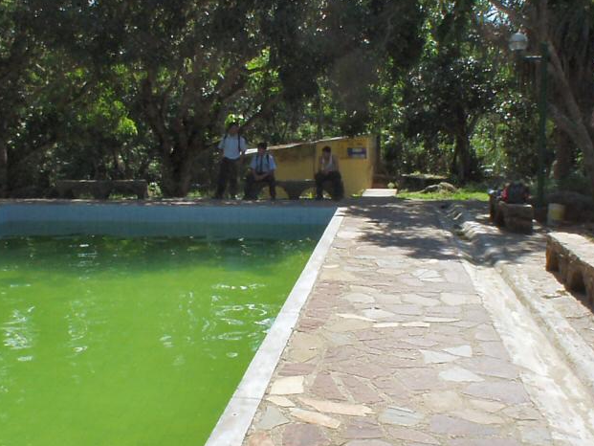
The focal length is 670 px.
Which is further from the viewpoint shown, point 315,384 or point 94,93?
point 94,93

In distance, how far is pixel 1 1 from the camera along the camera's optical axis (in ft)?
53.2

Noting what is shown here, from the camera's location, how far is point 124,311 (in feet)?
24.2

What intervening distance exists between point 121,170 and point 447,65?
13.5 meters

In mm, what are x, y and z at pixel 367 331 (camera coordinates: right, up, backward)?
(542, -832, -5180)

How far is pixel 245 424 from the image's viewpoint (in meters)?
3.55

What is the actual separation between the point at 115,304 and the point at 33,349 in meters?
1.61

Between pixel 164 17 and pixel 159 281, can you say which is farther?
pixel 164 17

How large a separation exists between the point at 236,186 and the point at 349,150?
408cm

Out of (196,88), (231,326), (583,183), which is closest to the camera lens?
(231,326)

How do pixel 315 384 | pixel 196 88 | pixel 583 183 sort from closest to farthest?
pixel 315 384, pixel 583 183, pixel 196 88

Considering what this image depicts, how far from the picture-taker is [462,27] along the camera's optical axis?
1589cm

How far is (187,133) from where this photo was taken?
63.6 feet

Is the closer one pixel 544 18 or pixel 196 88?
pixel 544 18

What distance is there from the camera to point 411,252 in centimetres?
859

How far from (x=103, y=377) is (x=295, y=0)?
38.0 ft

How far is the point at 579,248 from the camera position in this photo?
6.56 meters

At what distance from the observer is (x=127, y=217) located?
46.5 feet

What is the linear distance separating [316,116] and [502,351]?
74.5ft

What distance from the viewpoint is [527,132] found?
85.2 feet

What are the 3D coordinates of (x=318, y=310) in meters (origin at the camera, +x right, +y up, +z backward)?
(0.18, -0.74, -5.68)

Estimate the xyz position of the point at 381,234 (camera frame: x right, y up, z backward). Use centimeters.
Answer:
(125, -18, -1002)

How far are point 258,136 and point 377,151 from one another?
16.3ft
